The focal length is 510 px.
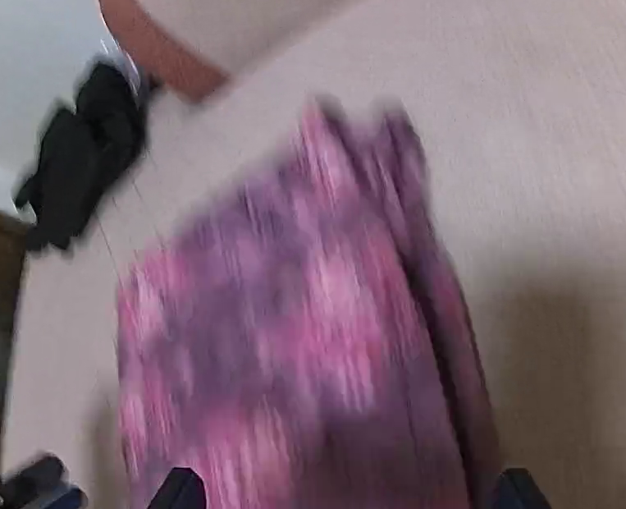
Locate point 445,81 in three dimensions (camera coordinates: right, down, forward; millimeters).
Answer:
(71, -98, 262)

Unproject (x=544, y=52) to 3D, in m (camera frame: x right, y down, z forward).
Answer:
(0.111, -0.106, 0.220)

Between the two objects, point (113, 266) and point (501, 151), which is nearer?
point (501, 151)

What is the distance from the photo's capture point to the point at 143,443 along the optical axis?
252 mm

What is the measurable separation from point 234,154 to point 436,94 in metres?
0.20

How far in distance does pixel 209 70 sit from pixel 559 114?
396 mm

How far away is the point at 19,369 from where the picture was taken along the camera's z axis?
74.7 cm

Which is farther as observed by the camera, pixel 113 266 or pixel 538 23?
pixel 113 266

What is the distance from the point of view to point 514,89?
0.23m

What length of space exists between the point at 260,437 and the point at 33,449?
1.798 ft

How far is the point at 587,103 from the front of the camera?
192 mm

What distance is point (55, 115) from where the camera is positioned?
1.943 feet

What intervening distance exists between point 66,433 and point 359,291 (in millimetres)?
449

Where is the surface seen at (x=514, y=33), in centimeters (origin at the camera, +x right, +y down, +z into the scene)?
(10.4, -12.4, 23.9)

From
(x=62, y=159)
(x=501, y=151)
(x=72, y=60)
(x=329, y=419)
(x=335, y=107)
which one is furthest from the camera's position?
(x=72, y=60)

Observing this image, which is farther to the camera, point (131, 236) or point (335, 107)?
point (131, 236)

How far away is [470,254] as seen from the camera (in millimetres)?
208

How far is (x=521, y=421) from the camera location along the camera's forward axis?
0.536 feet

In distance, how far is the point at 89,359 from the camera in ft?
1.59

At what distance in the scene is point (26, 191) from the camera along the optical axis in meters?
0.66

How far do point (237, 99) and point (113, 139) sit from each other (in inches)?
7.51

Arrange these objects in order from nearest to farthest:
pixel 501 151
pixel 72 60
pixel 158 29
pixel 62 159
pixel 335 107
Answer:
pixel 501 151 < pixel 335 107 < pixel 158 29 < pixel 62 159 < pixel 72 60

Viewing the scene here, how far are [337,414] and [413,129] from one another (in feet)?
0.52
